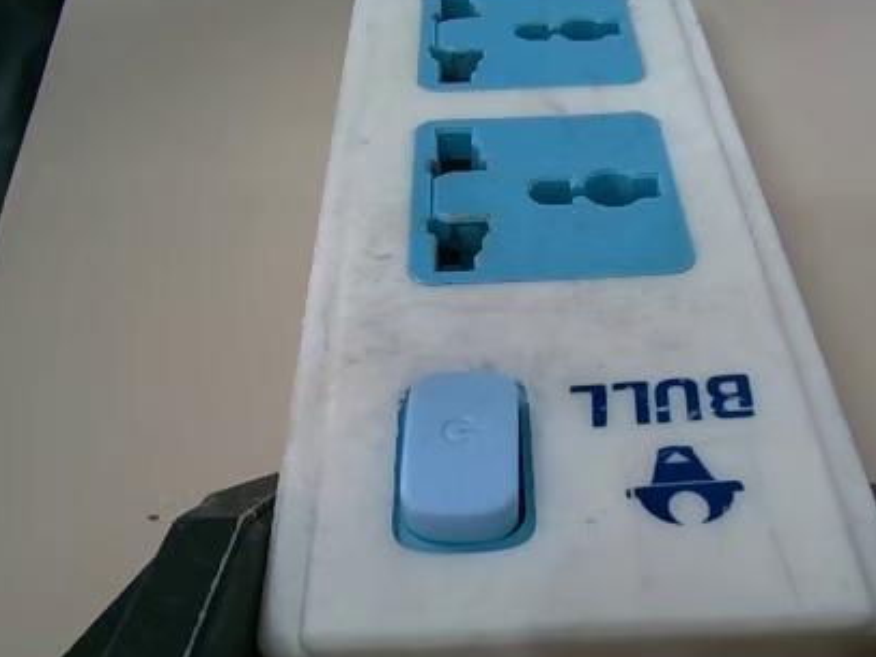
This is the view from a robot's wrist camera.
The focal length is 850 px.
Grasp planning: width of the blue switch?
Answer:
Maybe 0.4 inches.
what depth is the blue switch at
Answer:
3.0 inches or so.
